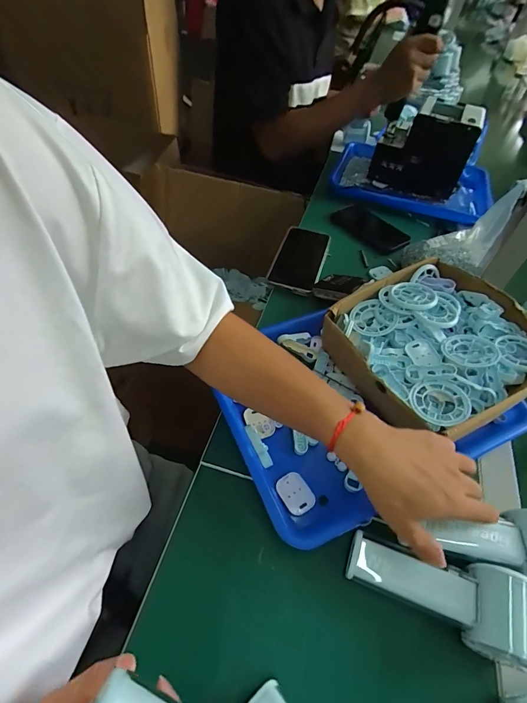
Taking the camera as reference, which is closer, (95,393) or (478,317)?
(95,393)

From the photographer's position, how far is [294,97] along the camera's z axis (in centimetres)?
78.4

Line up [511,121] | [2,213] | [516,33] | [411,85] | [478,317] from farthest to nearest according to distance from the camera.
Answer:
[516,33], [511,121], [411,85], [478,317], [2,213]

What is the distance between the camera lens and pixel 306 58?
2.668 ft

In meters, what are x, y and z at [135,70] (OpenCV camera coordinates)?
(-0.412, -0.906, 1.160)

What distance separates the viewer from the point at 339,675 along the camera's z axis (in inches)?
11.36

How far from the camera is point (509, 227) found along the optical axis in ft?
1.61

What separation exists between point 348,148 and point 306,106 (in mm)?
140

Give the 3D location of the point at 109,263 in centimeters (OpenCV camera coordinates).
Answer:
(-9.8, -5.5, 22.8)

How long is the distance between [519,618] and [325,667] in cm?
15.4

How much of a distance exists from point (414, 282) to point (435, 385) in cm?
15.2

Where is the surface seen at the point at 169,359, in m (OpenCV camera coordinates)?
(-0.085, 0.007, 0.323)

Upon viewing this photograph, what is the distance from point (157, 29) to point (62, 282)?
1489 mm

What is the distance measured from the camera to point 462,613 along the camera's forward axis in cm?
29.0

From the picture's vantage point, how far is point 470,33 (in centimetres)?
160.7

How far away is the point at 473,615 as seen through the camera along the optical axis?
0.29 metres

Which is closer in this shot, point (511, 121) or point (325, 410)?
point (325, 410)

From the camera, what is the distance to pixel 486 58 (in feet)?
5.48

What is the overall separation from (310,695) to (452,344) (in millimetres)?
354

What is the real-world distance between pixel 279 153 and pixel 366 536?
935mm

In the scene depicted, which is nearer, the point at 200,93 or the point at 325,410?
the point at 325,410

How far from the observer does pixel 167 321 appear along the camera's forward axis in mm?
278

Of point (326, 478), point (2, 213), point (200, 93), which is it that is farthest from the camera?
point (200, 93)
